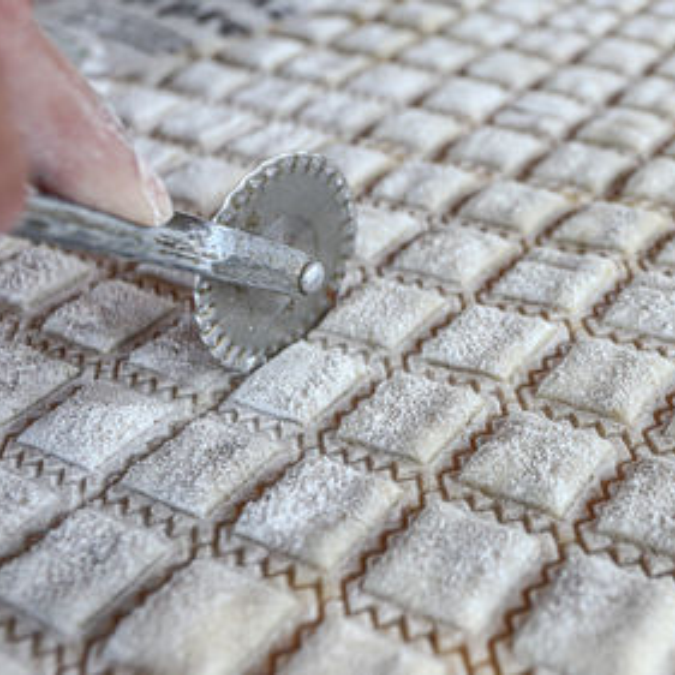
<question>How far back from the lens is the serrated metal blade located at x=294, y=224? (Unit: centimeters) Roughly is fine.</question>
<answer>25 centimeters</answer>
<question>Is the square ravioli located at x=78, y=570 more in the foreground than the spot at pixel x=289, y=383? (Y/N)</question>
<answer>Y</answer>
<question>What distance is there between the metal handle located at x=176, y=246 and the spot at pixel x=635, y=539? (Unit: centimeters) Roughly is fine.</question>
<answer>8 centimeters</answer>
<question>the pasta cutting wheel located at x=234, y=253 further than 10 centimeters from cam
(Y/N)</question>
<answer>Y</answer>
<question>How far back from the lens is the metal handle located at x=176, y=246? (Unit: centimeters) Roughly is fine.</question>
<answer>23 centimeters</answer>
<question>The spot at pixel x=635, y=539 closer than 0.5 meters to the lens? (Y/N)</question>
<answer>Y</answer>
